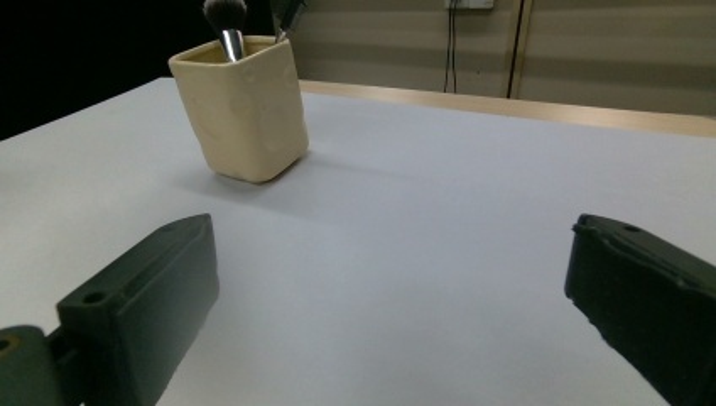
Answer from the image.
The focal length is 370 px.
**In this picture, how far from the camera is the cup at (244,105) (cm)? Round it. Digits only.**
28

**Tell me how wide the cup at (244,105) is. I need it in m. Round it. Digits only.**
0.10

